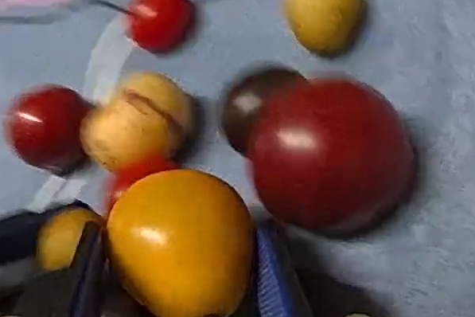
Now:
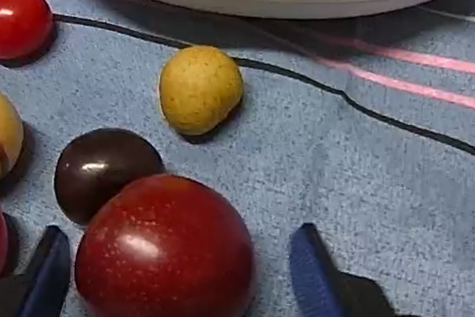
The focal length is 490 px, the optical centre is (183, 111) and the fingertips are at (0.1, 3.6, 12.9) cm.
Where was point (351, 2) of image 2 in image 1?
out of view
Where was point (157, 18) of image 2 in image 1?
out of view
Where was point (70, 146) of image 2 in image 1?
[227, 95]
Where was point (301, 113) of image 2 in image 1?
out of view
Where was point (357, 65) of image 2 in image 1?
out of view
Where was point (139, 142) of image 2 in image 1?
[286, 73]
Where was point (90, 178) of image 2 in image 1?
[249, 113]
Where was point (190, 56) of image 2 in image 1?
out of view
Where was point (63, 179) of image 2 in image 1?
[229, 125]
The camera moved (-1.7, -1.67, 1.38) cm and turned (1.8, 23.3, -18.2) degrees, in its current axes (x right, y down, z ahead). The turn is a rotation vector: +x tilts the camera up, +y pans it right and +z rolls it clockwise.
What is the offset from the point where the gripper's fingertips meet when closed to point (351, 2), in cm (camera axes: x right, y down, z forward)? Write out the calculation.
Same point in image 1: out of view, so can't triangulate
Estimated depth: about 15.0 cm
Right of the camera: about 5.4 cm
Down from the camera: about -3.5 cm
From the fingertips = (right, down, depth) - fingertips = (5.4, -3.5, 15.0) - (0.1, 3.6, 12.9) = (5.3, -7.1, 2.1) cm
If I closed now, would that point be between the fingertips? no
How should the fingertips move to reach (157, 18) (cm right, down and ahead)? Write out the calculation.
Same point in image 1: out of view, so can't triangulate
Estimated depth: about 19.0 cm
Right of the camera = (x - centre x) * depth / focal length = (157 - 183) * 19.0 / 490 = -1.0 cm
Down from the camera = (y - centre y) * depth / focal length = (18 - 111) * 19.0 / 490 = -3.6 cm
From the fingertips = (right, down, depth) - fingertips = (-1.0, -3.6, 19.0) - (0.1, 3.6, 12.9) = (-1.1, -7.2, 6.1) cm
If I closed now, would that point be between the fingertips? no
